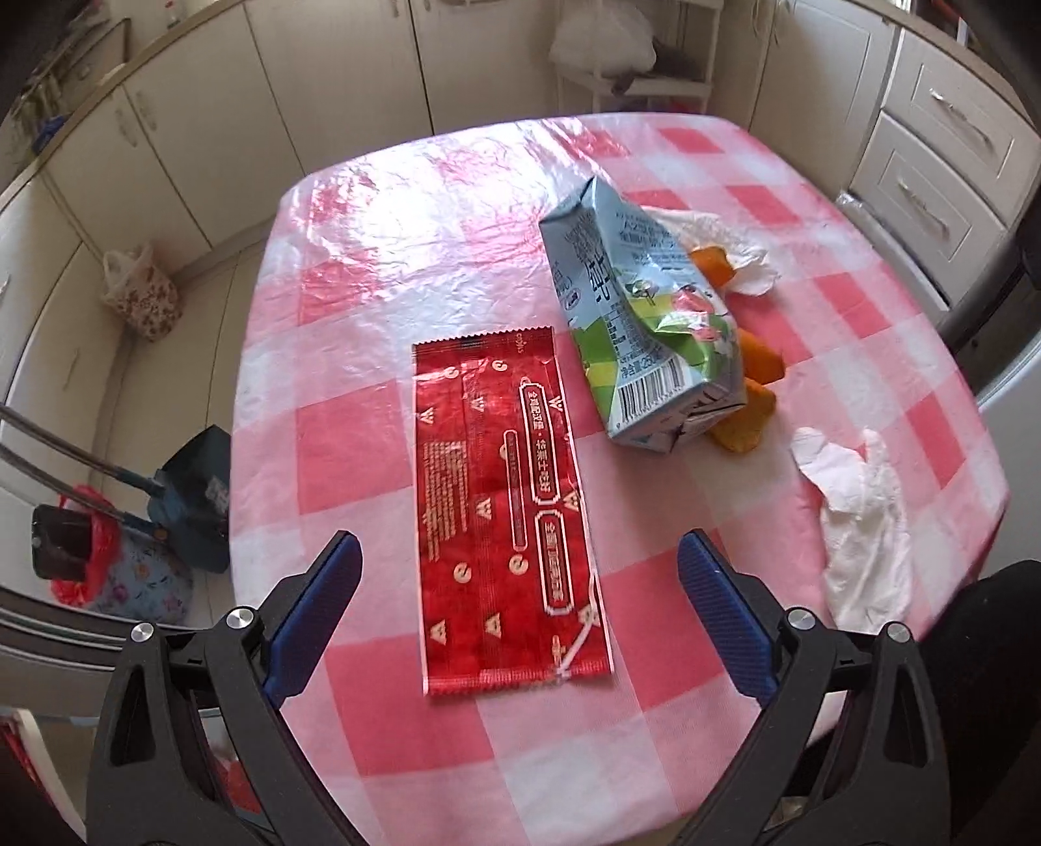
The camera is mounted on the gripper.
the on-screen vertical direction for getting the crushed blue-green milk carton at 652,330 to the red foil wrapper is down
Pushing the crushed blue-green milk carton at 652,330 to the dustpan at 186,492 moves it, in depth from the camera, farther
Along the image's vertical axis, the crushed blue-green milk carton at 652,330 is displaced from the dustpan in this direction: up.
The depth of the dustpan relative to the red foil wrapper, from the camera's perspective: farther.
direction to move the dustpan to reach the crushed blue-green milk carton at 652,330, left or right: right
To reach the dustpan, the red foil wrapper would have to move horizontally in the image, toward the left.
